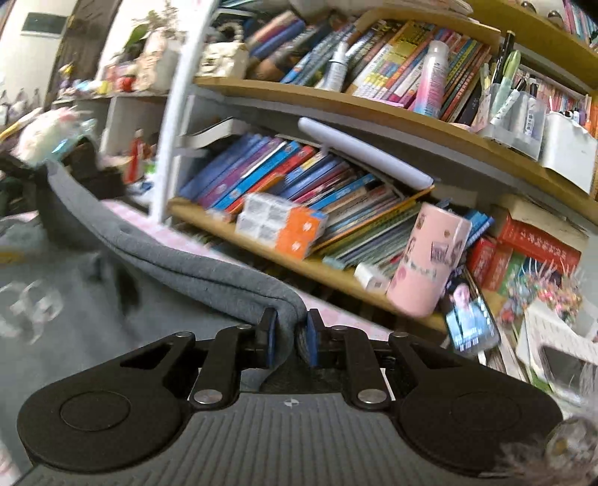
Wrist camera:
(1) how much further back is the phone at 471,318 compared to the surface at 226,464
Reply in plain English.
Solution: About 31.6 centimeters.
(2) Need depth of the pink cup at 426,258 from the camera. Reply in plain English.
Solution: I'd say 36.8 centimeters.
(3) Along the viewing direction, how far away is the surface at 305,88? Reply in plain English.
Solution: 40.8 centimeters or so.
(4) Tell me how far into the scene the surface at 218,247 sits, measured from the camera. Reply in plain English.
Solution: The surface at 218,247 sits about 59.2 centimeters away.
(5) How far away from the viewer does the surface at 170,55 sit? Reply in plain English.
Solution: Somewhere near 49.1 centimeters.
(6) Depth estimate for the surface at 347,445, please. Reply in plain English.
Solution: I'd say 4.2 centimeters.
